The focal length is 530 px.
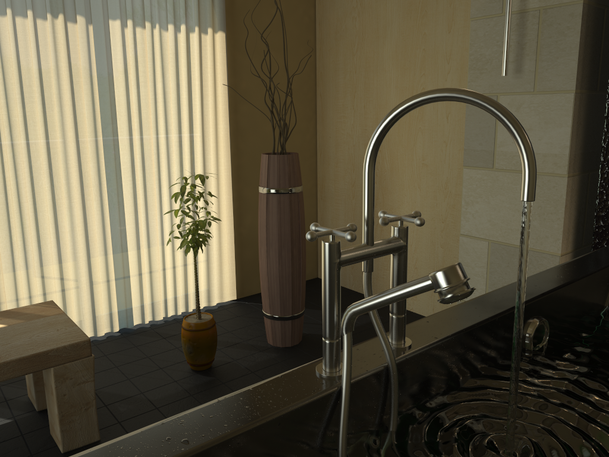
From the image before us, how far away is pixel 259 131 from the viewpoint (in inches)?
130

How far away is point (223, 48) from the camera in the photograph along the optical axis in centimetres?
302

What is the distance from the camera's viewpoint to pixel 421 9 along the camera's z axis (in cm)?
278

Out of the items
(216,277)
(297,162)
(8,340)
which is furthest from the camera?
(216,277)

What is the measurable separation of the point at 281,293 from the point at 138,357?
771 millimetres

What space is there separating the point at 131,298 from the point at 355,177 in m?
1.52

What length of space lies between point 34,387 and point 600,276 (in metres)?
2.06

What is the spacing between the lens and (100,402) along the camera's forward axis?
86.5 inches

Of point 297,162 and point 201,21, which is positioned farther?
point 201,21

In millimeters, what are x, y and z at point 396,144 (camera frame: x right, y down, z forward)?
(531, -437, 3048)

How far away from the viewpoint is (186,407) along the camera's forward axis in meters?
2.15

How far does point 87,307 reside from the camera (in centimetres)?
276

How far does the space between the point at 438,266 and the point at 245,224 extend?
3.98ft

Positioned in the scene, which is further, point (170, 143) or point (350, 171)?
point (350, 171)

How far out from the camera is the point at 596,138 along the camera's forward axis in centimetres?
210

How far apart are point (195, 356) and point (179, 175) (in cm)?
106

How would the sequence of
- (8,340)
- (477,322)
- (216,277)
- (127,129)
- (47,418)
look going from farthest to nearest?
(216,277) → (127,129) → (47,418) → (8,340) → (477,322)

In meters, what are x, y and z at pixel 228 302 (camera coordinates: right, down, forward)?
(-0.48, 0.52, 3.32)

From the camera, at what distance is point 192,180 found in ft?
9.90

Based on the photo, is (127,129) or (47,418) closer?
(47,418)

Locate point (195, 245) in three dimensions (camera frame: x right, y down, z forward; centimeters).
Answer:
(-48, 11, 234)

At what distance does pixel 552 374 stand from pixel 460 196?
1.74 meters

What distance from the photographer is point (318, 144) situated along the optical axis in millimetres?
3587
